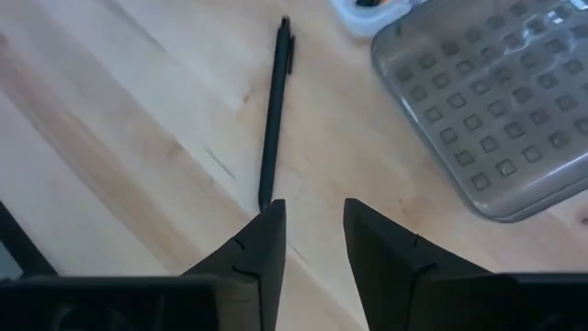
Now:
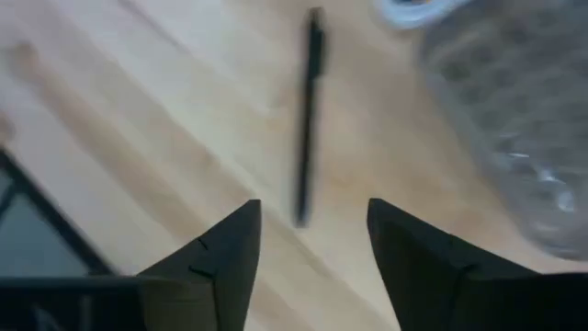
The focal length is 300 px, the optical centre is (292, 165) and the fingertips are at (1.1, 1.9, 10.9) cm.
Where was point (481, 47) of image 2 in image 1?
[422, 55]
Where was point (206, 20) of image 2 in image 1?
[185, 22]
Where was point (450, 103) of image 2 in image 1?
[398, 101]
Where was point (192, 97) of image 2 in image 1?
[165, 91]
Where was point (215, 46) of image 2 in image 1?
[192, 45]
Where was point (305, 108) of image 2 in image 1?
[270, 104]
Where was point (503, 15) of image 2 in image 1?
[437, 29]
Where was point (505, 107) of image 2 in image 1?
[444, 106]
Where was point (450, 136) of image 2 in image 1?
[399, 130]
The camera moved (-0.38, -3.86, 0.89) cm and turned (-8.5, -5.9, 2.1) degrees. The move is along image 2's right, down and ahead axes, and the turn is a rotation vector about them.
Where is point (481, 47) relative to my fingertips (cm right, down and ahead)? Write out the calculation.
Same point in image 1: (422, 55)
Lens distortion: small
Without the rotation = (422, 55) rotated by (8.5, 5.9, -2.1) degrees = (466, -13)
Shift in y = -13 - 47 = -60 px
Pixels from centre = -13 - 165 = -178 px
Depth = (focal length * move down - pixels from centre * move ahead) / shift = (300 * (-3.86) - (-178) * 0.89) / (-60) = (-1158 - (-158.42)) / (-60) = -999.58 / (-60) = 16.7 cm
Right of the camera ~ 10.7 cm
Down from the camera ~ -6.7 cm
Offset = (right, down, depth) - fingertips = (10.7, -6.7, 16.7) - (1.1, 1.9, 10.9) = (9.6, -8.6, 5.8) cm
Would closing now pinch that exact spot? no
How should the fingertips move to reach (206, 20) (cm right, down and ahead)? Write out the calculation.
Same point in image 1: (185, 22)
Lens distortion: small
Without the rotation = (185, 22) rotated by (8.5, 5.9, -2.1) degrees = (205, -27)
Shift in y = -27 - 20 = -47 px
Pixels from centre = -27 - 165 = -192 px
Depth = (focal length * move down - pixels from centre * move ahead) / shift = (300 * (-3.86) - (-192) * 0.89) / (-47) = (-1158 - (-170.88)) / (-47) = -987.12 / (-47) = 21.0 cm
Right of the camera = (x - centre x) * depth / focal length = (206 - 292) * 21.0 / 300 = -6.0 cm
Down from the camera = (y - centre y) * depth / focal length = (20 - 165) * 21.0 / 300 = -10.2 cm
Offset = (right, down, depth) - fingertips = (-6.0, -10.2, 21.0) - (1.1, 1.9, 10.9) = (-7.1, -12.1, 10.1) cm
Would closing now pinch that exact spot? no
